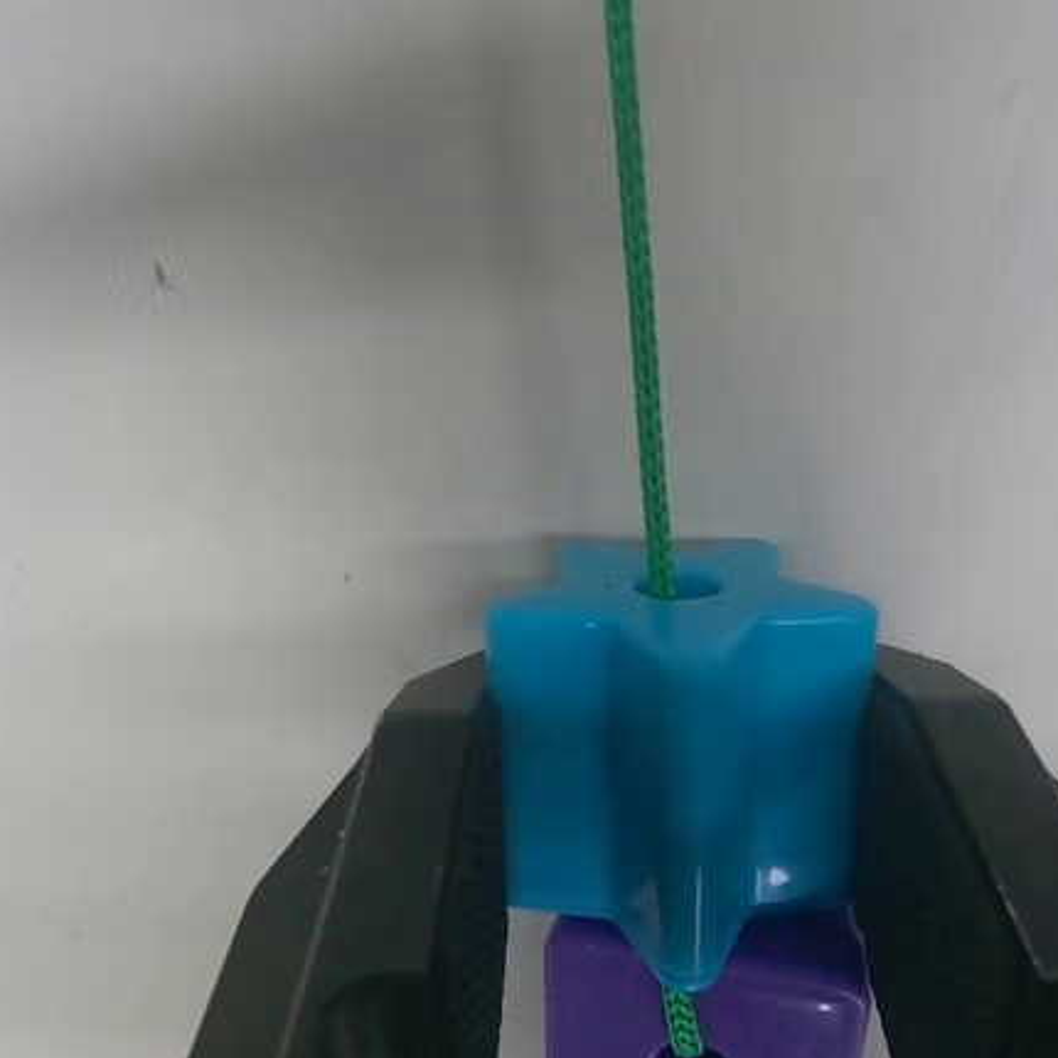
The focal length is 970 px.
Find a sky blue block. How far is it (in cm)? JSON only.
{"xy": [682, 731], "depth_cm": 7.3}
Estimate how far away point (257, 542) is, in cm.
10.6
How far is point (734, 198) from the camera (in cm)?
8.5
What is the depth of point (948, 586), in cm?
9.6
